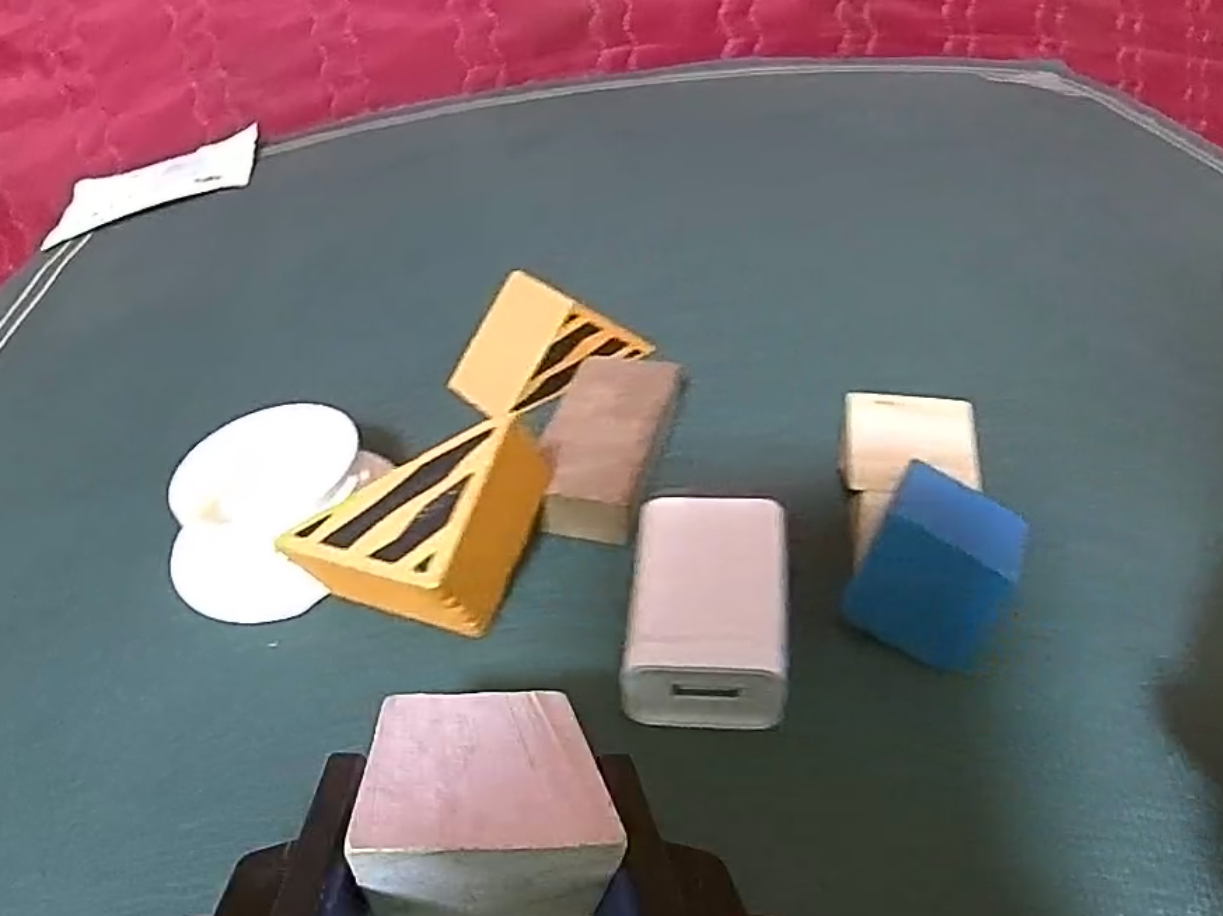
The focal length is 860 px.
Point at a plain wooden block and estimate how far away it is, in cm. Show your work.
Location: (485, 824)
Endpoints: (351, 816), (615, 812)
Apparent span = √((615 − 351)² + (816 − 812)²) = 264 px
Actual span ≈ 3.0 cm
Depth = focal length × actual span ÷ apparent span = 860 × 3.0 ÷ 264 = 9.8 cm
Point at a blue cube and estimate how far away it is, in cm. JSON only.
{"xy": [937, 576], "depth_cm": 14.6}
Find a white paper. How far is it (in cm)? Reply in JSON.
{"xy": [220, 165], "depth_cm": 50.7}
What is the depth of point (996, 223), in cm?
29.6
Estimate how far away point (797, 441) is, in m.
0.214
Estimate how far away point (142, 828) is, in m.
0.161
